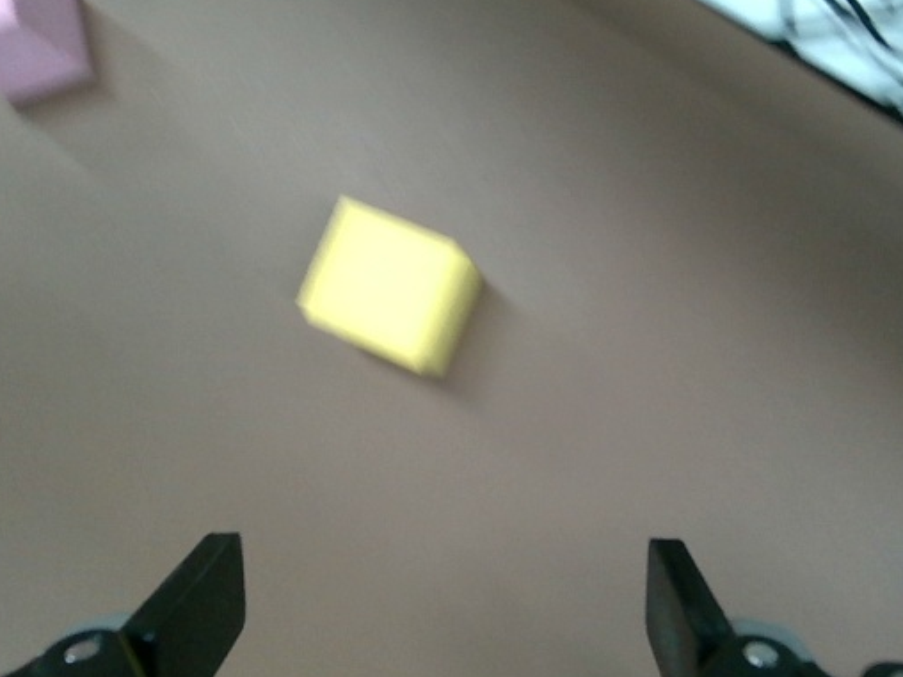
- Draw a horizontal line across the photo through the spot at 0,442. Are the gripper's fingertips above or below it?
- Below
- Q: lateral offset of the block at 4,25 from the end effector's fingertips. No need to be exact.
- Left: 256 mm
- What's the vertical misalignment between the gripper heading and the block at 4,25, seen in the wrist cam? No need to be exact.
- Up: 186 mm
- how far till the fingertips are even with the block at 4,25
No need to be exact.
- Approximately 233 mm
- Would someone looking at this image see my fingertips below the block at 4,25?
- Yes
